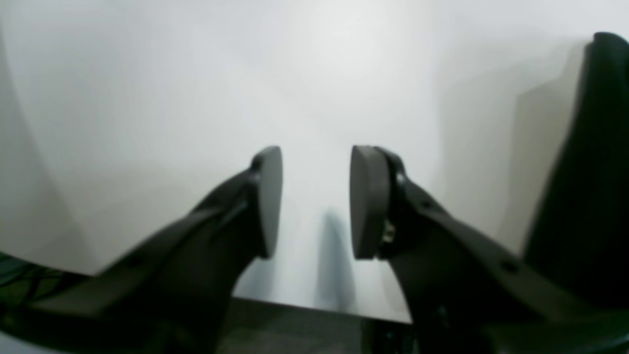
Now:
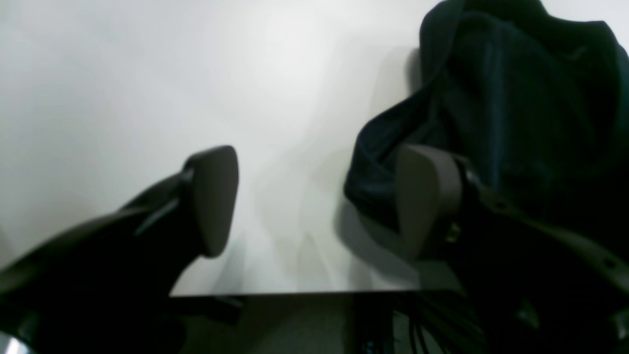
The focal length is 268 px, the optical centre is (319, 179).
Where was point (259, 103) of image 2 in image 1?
[347, 106]
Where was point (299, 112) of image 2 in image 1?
[389, 121]
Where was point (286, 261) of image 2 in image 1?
[352, 282]
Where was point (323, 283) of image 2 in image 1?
[387, 311]
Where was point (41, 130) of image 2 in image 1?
[122, 111]
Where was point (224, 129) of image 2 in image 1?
[305, 131]
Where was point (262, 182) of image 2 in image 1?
[338, 194]
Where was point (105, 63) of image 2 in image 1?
[189, 45]
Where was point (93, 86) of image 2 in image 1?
[175, 70]
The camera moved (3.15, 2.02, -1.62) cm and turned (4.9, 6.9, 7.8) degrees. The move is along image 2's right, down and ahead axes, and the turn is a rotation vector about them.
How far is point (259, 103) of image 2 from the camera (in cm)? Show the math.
Same point in image 1: (347, 106)
Lens distortion: small
With the camera's turn undone = (347, 106) rotated by (-4.9, -6.9, -7.8) degrees = (306, 129)
Shift in x = 306 - 259 = 47 px
Pixels from centre = 306 - 319 = -13 px
Depth = (focal length × move right - pixels from centre × move ahead) / shift = (268 × 3.15 - (-13) × (-1.62)) / 47 = (844.2 - 21.06) / 47 = 823.14 / 47 = 17.5 cm
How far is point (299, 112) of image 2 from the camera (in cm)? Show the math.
Same point in image 1: (389, 121)
Lens distortion: small
With the camera's turn undone = (389, 121) rotated by (-4.9, -6.9, -7.8) degrees = (348, 139)
Shift in x = 348 - 299 = 49 px
Pixels from centre = 348 - 319 = 29 px
Depth = (focal length × move right - pixels from centre × move ahead) / shift = (268 × 3.15 - 29 × (-1.62)) / 49 = (844.2 - (-46.98)) / 49 = 891.18 / 49 = 18.2 cm
